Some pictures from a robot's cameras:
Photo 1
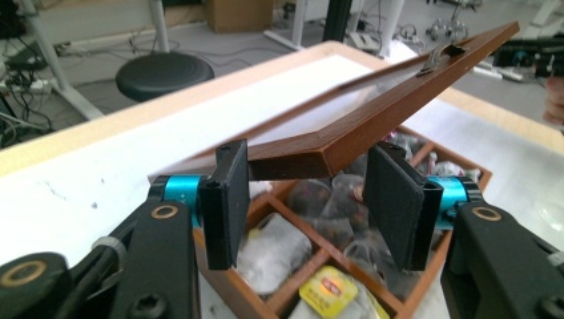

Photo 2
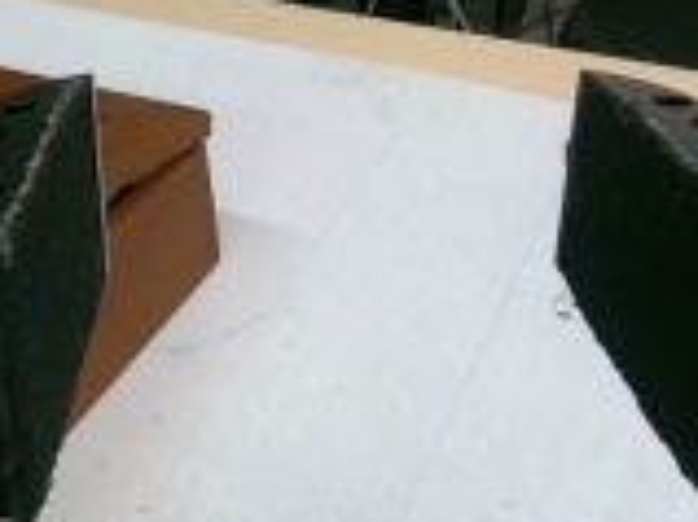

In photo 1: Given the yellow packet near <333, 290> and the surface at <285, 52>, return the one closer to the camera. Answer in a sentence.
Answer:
Pretty sure it's the yellow packet near <333, 290>.
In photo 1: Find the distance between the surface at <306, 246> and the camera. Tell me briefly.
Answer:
Approximately 0.21 meters.
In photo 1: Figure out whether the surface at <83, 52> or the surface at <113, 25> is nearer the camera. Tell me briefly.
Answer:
The surface at <113, 25>, I think.
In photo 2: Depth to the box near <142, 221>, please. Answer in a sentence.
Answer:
It's 0.29 meters away.
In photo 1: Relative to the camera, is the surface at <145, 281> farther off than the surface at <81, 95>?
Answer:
no
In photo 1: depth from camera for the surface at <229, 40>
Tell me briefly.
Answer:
Looks like 2.35 meters.
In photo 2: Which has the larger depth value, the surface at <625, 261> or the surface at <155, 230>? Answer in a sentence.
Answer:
I'd go with the surface at <155, 230>.
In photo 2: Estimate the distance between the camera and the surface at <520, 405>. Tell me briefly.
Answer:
Estimated at 0.29 meters.
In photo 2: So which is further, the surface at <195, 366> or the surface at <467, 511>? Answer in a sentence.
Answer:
I'd go with the surface at <195, 366>.
